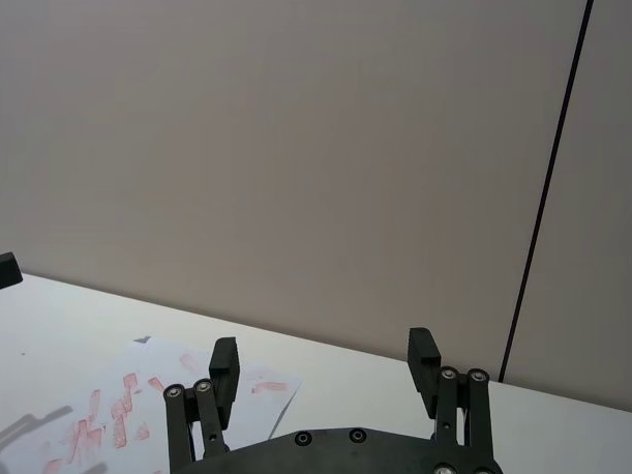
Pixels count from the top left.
distance camera to point [88, 466]:
0.325 meters.
point [193, 413] distance to camera:
0.138 meters.
point [48, 150]/the paper at [139, 416] closer to camera:
The paper at [139, 416].
3D dist point [193, 413] to the paper at [139, 416]:
0.285 meters.
point [288, 264] vs point [323, 391] nearer camera:
Point [323, 391].
direct distance point [48, 357]–point [323, 391]:
0.301 meters.
